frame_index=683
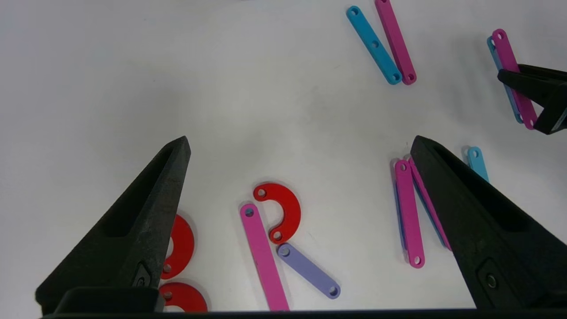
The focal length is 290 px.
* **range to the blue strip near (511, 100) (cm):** 38.3
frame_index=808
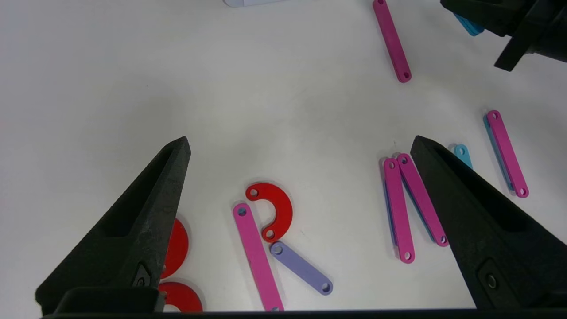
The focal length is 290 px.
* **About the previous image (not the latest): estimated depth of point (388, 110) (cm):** 37.4
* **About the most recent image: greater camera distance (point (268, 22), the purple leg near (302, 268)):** point (268, 22)
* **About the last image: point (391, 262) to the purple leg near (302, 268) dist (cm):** 11.5
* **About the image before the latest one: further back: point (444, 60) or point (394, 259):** point (444, 60)
